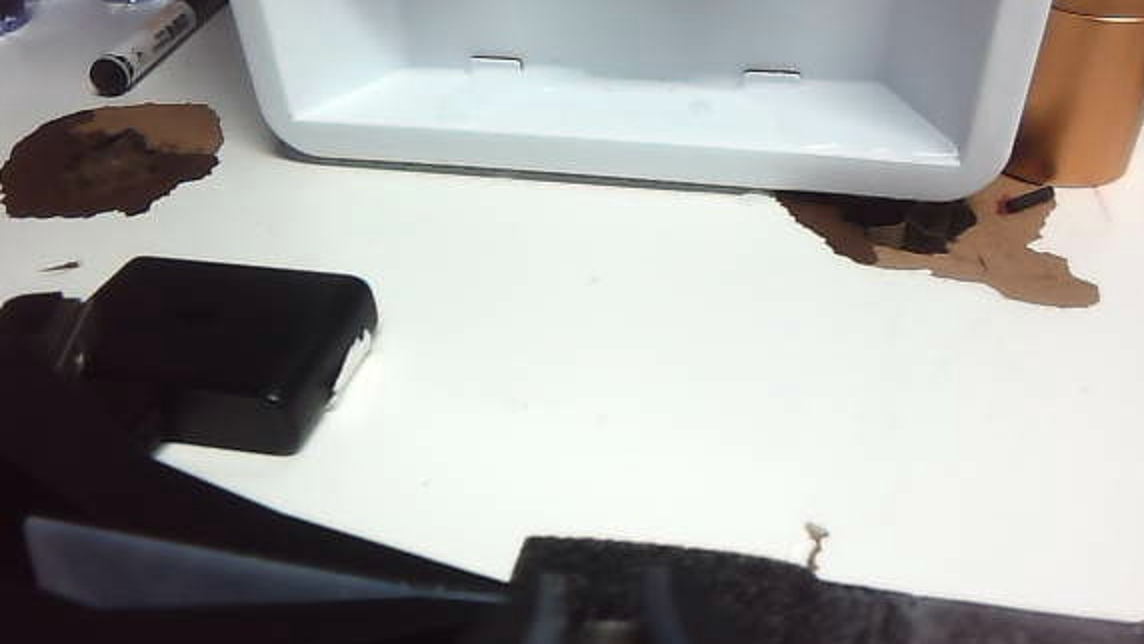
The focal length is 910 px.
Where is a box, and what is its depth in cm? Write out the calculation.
Pixel: (827, 31)
Edge pixels: (241, 35), (1041, 35)
Size in pixels = 1041 − 241 = 800 px
True size ≈ 24.2 cm
Distance from the camera = focal length × true size / size in pixels = 910 × 24.2 / 800 = 27.5 cm
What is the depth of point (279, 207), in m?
0.301
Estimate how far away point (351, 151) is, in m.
0.319
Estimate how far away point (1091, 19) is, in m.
0.260
